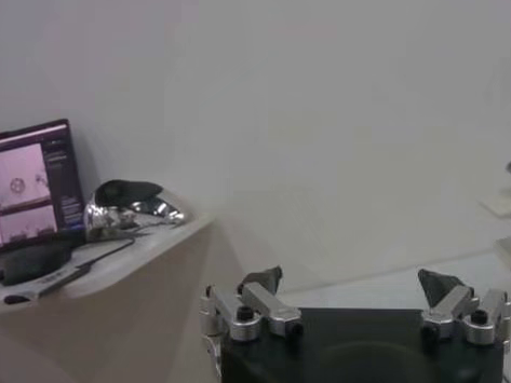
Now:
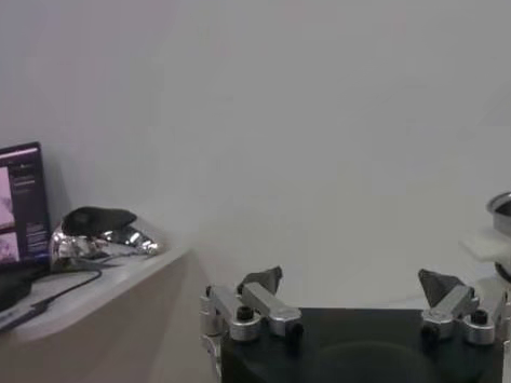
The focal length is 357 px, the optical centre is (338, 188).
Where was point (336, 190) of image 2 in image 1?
[354, 159]
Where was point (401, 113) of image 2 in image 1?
[418, 80]
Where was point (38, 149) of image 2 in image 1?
[67, 126]
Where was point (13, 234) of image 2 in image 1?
[50, 207]
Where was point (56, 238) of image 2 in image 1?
[89, 210]
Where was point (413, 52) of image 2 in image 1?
[430, 16]
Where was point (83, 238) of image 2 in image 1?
[115, 209]
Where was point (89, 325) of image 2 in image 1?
[123, 291]
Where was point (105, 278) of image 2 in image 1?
[137, 245]
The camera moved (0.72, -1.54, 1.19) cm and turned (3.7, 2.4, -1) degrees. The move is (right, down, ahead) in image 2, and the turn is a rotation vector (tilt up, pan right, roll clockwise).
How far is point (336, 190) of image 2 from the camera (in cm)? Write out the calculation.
In image 1: (354, 159)
Lens distortion: small
Corrected for the turn = (354, 159) rotated by (-3.7, -2.4, 1) degrees = (339, 182)
Shift in y = 182 - 190 = -8 px, too small to triangulate
Estimated depth ≈ 70.5 cm
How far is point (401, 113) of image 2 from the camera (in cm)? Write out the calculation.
In image 1: (418, 80)
Lens distortion: small
Corrected for the turn = (418, 80) rotated by (-3.7, -2.4, 1) degrees = (403, 107)
Shift in y = 107 - 113 = -6 px, too small to triangulate
Estimated depth ≈ 68.9 cm
